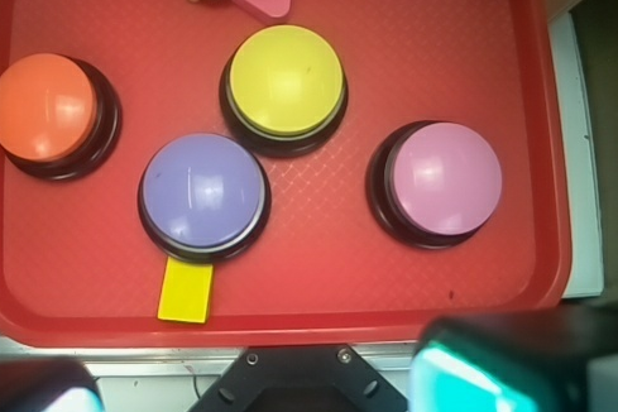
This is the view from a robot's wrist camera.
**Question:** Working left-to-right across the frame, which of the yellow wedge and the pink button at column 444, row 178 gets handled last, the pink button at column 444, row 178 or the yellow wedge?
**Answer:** the pink button

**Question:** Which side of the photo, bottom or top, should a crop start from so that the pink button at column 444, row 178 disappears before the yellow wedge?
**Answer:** top

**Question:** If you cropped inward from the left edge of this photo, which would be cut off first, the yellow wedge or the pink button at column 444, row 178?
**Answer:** the yellow wedge

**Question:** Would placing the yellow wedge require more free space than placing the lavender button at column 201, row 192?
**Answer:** no

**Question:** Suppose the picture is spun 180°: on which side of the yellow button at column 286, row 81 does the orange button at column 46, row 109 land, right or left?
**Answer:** right

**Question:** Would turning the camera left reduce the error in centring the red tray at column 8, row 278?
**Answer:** yes

